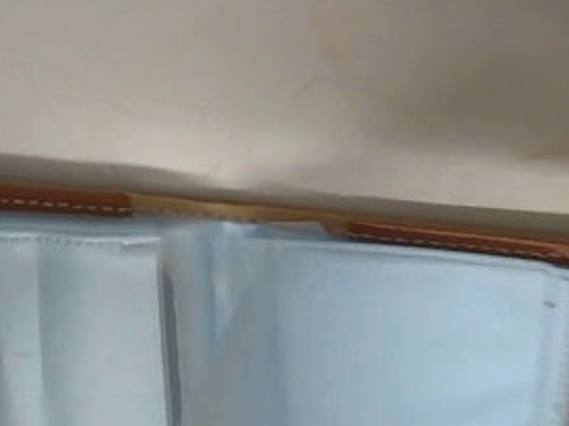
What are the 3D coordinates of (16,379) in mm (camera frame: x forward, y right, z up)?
(170, -56, -35)

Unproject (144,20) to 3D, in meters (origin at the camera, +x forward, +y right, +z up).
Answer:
(0.143, -0.025, 0.035)

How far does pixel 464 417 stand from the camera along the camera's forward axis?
0.488ft

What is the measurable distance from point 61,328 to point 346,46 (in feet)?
0.265

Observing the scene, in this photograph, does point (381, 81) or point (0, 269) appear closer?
point (381, 81)

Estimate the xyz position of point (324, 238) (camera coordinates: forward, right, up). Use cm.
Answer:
(14.4, 0.8, -0.5)

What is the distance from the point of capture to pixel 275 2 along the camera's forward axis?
134 mm

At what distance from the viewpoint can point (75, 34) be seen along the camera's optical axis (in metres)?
0.147

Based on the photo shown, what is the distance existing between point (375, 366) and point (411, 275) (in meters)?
0.020

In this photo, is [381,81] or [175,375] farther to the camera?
[175,375]

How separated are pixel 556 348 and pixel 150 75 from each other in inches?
3.56

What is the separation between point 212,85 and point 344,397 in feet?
0.212

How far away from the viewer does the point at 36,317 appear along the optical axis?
0.162 m

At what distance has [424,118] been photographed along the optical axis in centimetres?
13.4

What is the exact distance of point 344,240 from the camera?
145 millimetres

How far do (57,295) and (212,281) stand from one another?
0.031m

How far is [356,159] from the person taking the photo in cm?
14.0

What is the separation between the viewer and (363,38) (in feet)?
0.433

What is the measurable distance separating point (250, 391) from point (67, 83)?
69 millimetres

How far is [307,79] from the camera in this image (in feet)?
0.451

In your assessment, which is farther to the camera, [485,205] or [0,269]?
[0,269]
